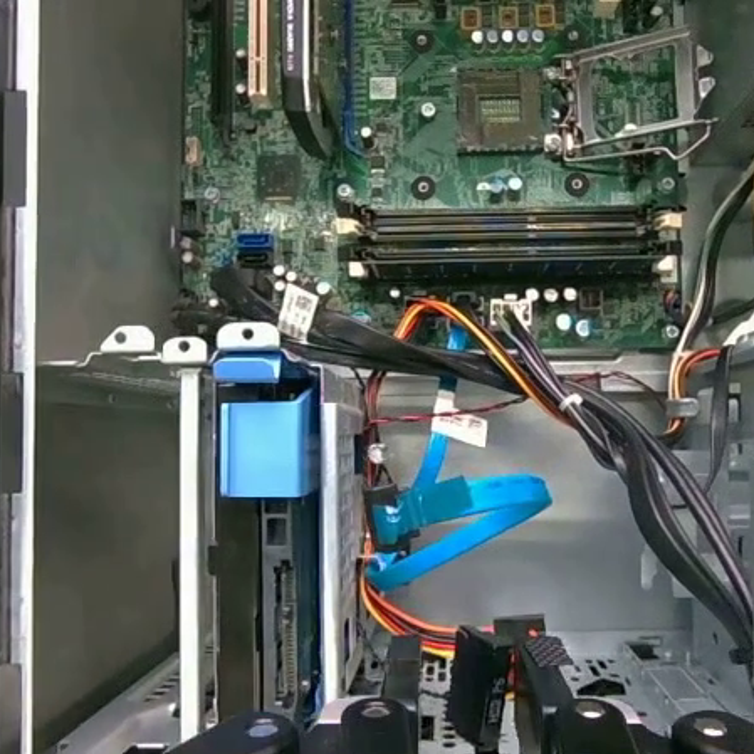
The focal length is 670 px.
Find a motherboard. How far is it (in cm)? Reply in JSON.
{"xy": [392, 151], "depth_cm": 32.7}
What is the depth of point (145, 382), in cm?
26.2
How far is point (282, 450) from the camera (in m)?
0.182
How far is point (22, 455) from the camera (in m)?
0.174
